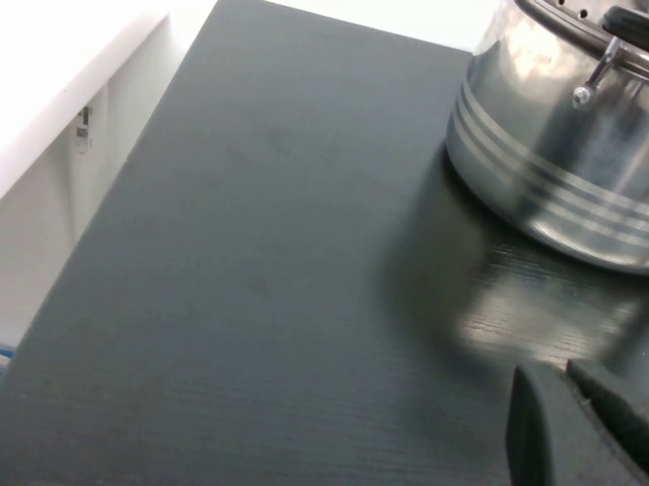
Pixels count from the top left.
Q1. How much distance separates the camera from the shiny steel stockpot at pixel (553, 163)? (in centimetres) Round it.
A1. 36 cm

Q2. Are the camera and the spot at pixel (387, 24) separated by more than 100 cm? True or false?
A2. false

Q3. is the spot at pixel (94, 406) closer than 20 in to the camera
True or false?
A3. true

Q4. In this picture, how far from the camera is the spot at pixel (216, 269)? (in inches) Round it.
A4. 12 in

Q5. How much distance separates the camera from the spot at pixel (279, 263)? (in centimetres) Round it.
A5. 32 cm

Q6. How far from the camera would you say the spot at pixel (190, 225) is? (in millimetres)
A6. 323 mm

